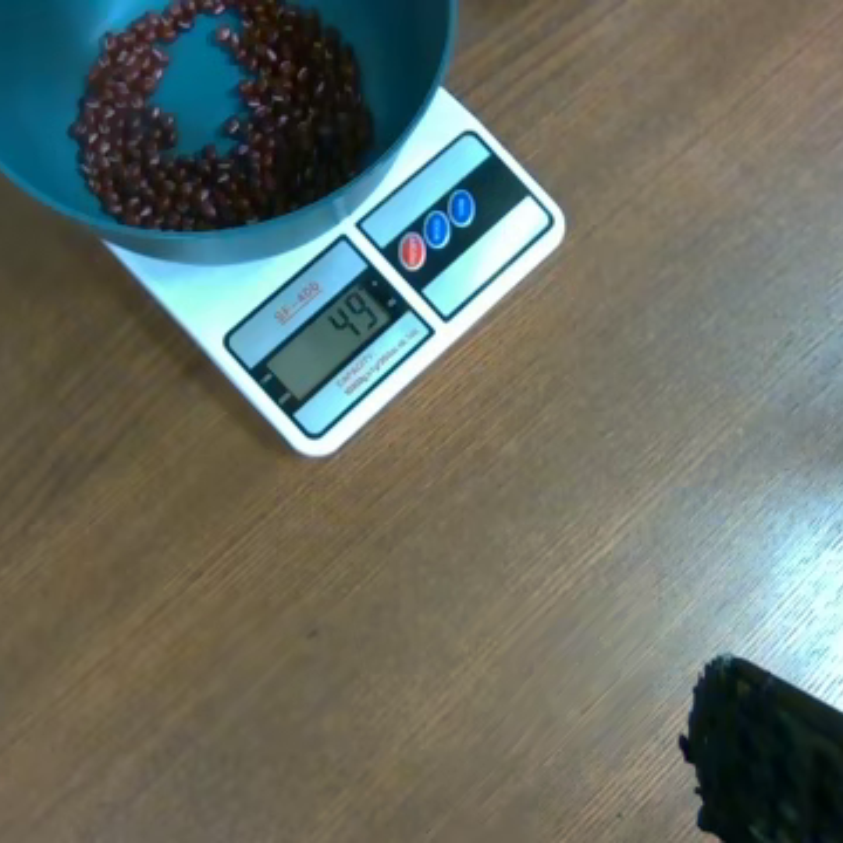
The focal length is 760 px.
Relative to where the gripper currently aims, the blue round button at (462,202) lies 2 inches right and 1 inch up.
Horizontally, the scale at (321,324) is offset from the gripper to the left.
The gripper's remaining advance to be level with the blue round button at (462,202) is 10 inches.
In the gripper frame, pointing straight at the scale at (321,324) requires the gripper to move down.
